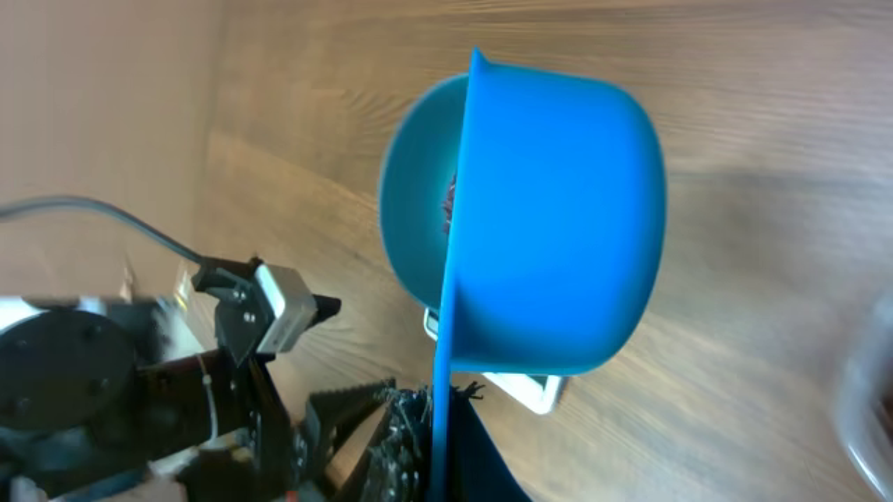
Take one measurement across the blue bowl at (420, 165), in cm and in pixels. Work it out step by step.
True size ~ 14.9 cm
Edge pixels: (404, 288), (428, 91)
Size in pixels = sqrt((428 - 404)**2 + (288 - 91)**2) = 198 px
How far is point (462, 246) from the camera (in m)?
0.09
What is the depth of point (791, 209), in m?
0.27
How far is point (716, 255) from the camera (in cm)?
29.3
